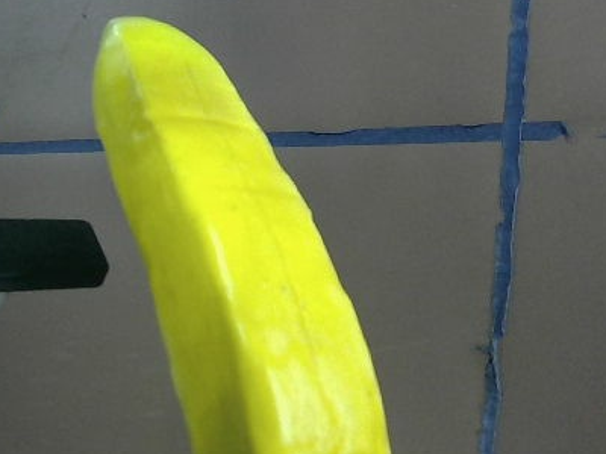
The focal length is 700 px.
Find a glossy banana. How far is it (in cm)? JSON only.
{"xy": [265, 344], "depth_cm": 12.0}
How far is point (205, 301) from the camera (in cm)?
12.9
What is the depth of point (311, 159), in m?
0.407
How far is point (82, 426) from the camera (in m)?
0.429
